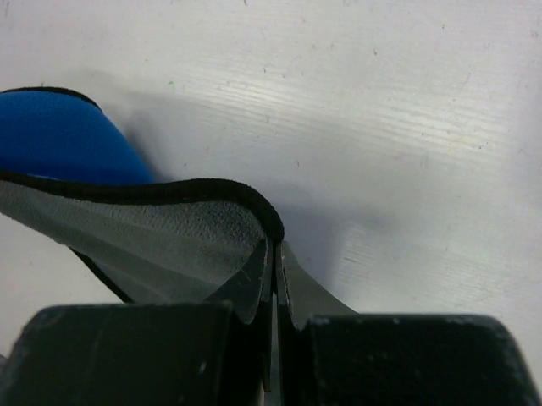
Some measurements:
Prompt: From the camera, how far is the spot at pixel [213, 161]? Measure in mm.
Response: 276 millimeters

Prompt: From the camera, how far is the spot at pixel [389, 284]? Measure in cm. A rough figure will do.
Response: 24 centimeters

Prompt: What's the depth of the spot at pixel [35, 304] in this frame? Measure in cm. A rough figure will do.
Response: 39 centimeters

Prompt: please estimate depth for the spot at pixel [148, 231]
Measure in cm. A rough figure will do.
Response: 18 centimeters

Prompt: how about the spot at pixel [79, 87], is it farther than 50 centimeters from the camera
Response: Nope

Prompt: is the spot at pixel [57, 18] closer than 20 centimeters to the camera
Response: Nope

